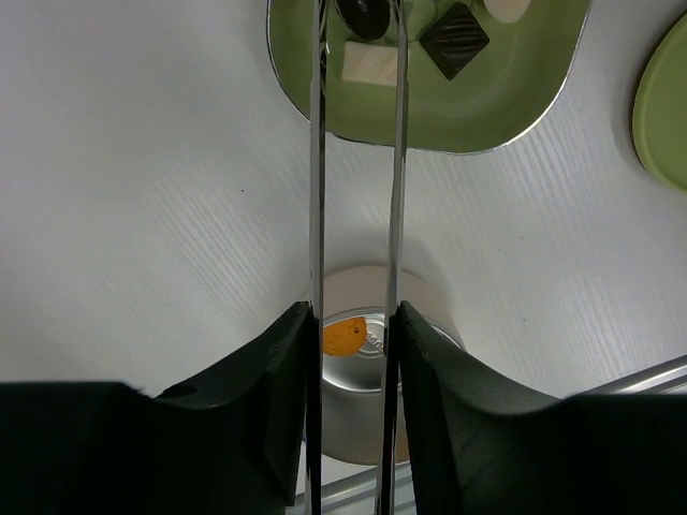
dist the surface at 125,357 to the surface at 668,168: 38.0 centimetres
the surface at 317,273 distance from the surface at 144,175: 12.1 centimetres
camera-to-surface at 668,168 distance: 24.1 centimetres
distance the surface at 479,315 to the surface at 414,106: 15.1 centimetres
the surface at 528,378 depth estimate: 31.7 centimetres
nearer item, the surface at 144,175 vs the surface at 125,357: The surface at 144,175
